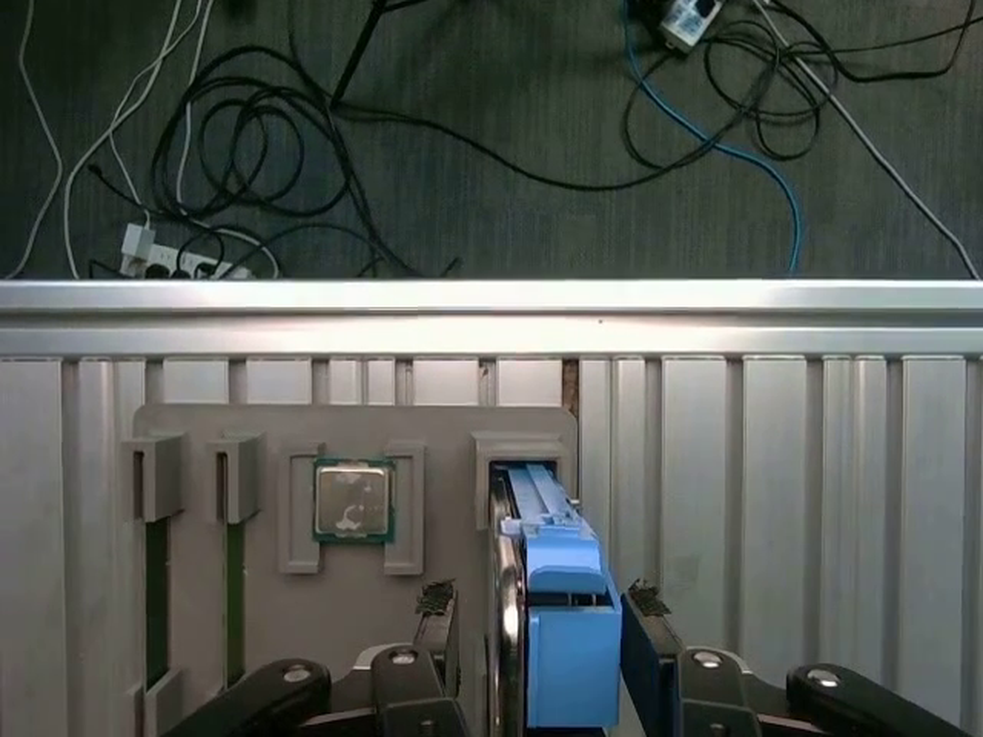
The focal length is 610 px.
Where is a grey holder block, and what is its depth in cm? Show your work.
Location: (404, 553)
Edges: (404, 441), (404, 575)
Size in pixels = 575 - 441 = 134 px
True size: about 6.0 cm
Distance from the camera = focal length * true size / size in pixels = 610 * 6.0 / 134 = 27.3 cm
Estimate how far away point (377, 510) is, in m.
0.27
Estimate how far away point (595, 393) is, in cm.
29.1
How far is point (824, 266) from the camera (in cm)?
113.1
